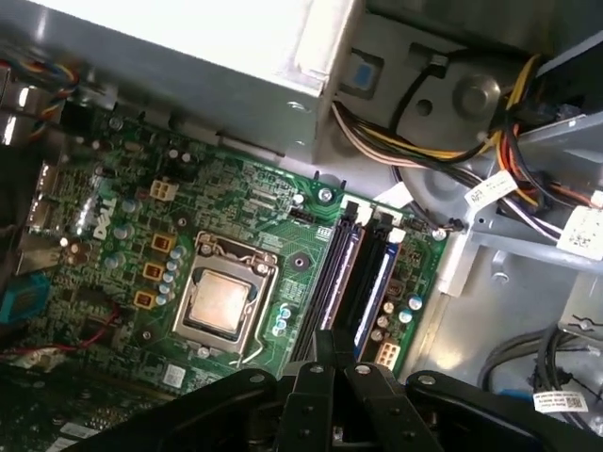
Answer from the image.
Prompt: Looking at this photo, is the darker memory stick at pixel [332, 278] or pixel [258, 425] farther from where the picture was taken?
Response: The darker memory stick at pixel [332, 278].

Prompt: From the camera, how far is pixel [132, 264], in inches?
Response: Approx. 9 inches.

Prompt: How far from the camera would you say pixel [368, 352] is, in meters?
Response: Approx. 0.22 meters.

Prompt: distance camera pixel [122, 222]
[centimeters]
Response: Approx. 23 centimeters.

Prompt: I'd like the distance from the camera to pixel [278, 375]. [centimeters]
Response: Approx. 23 centimeters.

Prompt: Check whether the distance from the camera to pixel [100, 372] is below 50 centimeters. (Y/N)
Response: Y.

